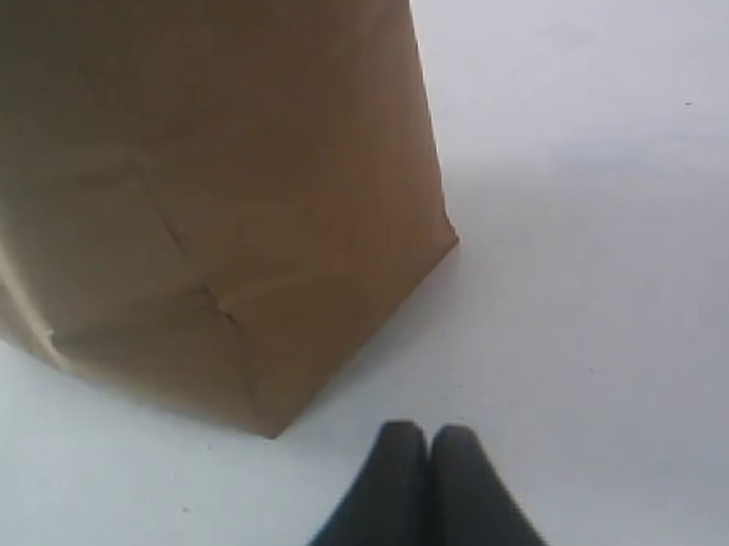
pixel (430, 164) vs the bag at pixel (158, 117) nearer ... the bag at pixel (158, 117)
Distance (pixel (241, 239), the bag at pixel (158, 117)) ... 0.06 metres
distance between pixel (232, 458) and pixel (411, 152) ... 0.15 metres
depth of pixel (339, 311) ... 0.36 metres
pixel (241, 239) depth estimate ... 0.30 metres
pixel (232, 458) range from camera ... 0.35 metres
